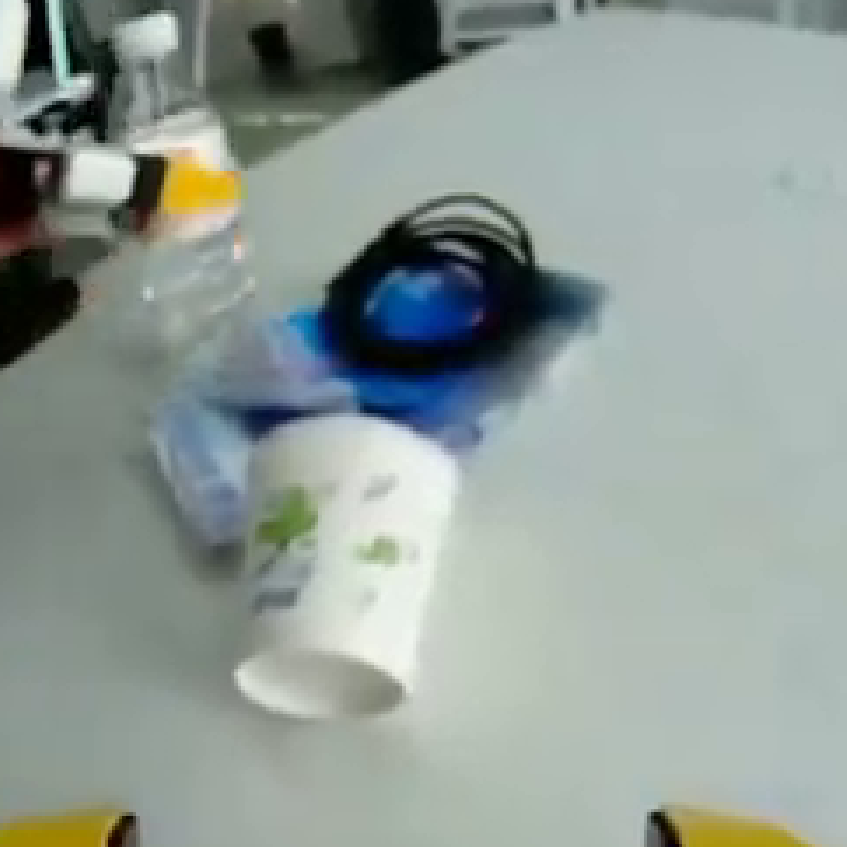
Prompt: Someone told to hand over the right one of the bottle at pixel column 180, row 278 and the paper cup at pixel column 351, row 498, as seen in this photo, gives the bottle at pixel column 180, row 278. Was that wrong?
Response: yes

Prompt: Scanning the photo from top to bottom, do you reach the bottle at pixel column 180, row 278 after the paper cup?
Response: no

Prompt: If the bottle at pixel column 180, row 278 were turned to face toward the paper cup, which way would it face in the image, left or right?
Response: right

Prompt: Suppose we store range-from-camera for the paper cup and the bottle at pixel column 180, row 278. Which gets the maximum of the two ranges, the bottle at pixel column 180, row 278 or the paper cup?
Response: the bottle

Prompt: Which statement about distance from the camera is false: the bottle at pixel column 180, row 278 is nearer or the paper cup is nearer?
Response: the bottle is nearer

